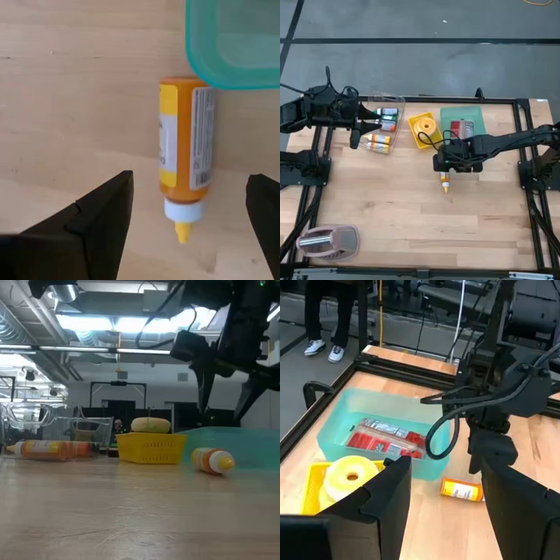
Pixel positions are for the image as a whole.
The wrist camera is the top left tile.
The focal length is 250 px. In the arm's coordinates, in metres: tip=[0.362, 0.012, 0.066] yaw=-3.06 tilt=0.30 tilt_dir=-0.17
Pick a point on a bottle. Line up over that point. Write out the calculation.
Bottle: at (184, 148)
Going straight down, the gripper lands at: (209, 145)
Gap right in the image ≈ -0.013 m
Gap up in the image ≈ 0.000 m
Image right, in the arm's axes = (cos(yaw), sin(yaw)) = (cos(-3.06), sin(-3.06)) = (-0.997, -0.082)
Image up, in the arm's axes = (-sin(yaw), cos(yaw)) = (0.082, -0.997)
Move = gap right · image right + gap up · image up = -0.013 · (-0.997, -0.082) + 0.000 · (0.082, -0.997) = (0.013, 0.001) m
Target = tip + move = (0.362, 0.012) + (0.013, 0.001) = (0.375, 0.013) m
Length of the move = √(0.013² + 0.001²) = 0.013 m
Lined up before moving (within 0.02 m)? 0.013 < 0.02, so yes
